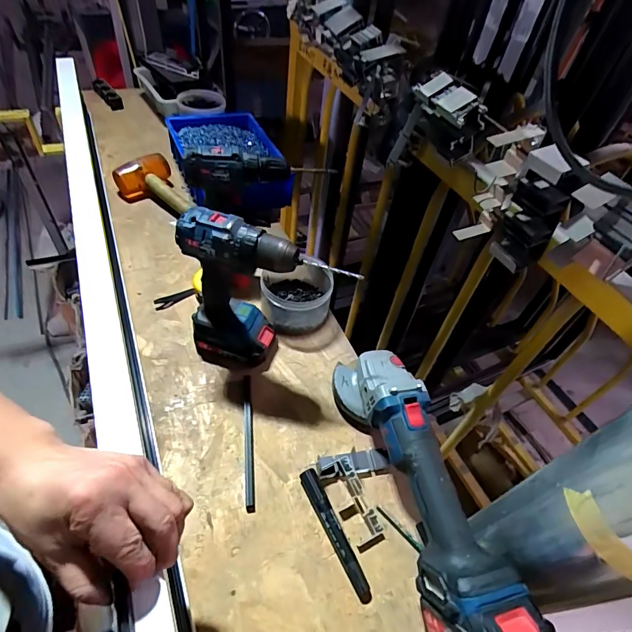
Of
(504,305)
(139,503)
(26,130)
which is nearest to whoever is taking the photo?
(139,503)

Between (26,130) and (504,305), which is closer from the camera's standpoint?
(26,130)

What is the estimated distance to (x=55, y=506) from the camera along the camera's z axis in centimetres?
26.9

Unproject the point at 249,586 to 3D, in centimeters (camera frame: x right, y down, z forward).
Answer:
(-7.0, 28.6, 42.5)

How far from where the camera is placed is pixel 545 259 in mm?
487

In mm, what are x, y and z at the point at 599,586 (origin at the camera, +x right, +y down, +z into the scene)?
(249, 237, 352)

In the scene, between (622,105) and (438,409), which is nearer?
(622,105)

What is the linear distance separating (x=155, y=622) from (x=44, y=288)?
6.212 feet

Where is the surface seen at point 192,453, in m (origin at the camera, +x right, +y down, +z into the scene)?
(-0.158, 0.176, 0.512)

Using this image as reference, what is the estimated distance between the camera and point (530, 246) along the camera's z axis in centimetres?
47.8

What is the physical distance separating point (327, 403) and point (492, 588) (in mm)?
290

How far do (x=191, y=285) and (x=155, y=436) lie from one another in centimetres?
27.6

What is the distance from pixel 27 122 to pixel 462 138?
117.8cm

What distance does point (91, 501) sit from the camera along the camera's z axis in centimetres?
26.9

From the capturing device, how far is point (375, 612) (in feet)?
1.378

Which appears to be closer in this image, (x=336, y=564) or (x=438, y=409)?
(x=336, y=564)

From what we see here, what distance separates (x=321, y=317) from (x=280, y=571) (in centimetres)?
35.8

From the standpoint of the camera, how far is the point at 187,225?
18.40 inches

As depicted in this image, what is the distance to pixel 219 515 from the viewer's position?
467 mm

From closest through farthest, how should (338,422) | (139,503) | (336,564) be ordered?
(139,503) → (336,564) → (338,422)

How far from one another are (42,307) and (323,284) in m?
1.578

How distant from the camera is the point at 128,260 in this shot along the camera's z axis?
2.384ft

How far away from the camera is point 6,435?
0.997 ft
